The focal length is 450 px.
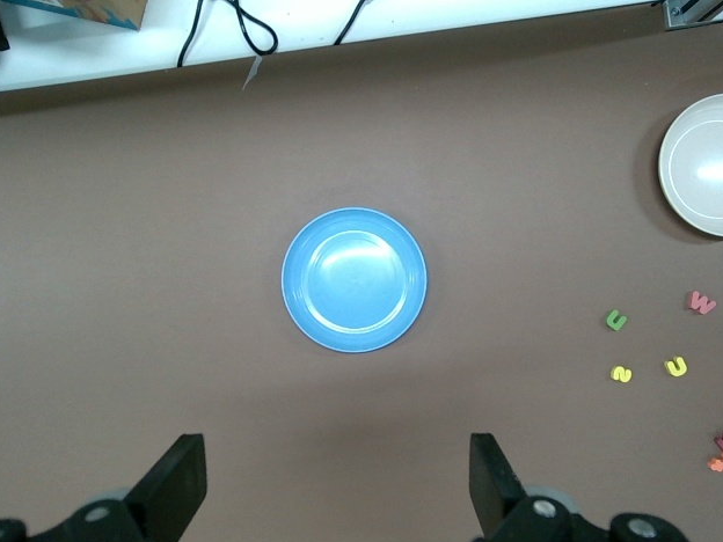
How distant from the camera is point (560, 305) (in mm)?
626

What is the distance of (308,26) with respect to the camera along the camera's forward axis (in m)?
0.646

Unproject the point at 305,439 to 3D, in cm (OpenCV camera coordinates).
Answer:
(-7.9, 23.7, 62.9)

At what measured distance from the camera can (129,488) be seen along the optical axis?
632 millimetres

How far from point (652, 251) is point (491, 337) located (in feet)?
0.850

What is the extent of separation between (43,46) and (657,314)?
95.9 cm

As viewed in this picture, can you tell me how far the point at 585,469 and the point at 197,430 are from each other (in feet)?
1.804

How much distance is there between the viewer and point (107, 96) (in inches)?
25.38

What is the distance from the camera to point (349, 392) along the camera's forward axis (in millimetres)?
629

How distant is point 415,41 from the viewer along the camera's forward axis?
63.8cm

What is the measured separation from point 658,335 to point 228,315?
1.992 feet

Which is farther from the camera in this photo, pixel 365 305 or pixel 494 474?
pixel 365 305

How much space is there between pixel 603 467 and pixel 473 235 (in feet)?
1.227

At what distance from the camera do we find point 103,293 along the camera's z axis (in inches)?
25.15

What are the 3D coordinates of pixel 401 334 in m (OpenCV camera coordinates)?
(0.054, 0.085, 0.604)

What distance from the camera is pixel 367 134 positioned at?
636 millimetres

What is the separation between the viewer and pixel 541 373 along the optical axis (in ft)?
2.048

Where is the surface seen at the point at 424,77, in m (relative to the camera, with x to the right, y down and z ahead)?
(0.090, -0.276, 0.636)

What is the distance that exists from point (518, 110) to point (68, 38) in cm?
65.5

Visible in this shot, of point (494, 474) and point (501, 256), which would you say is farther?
point (501, 256)

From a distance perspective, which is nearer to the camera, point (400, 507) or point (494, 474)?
point (494, 474)
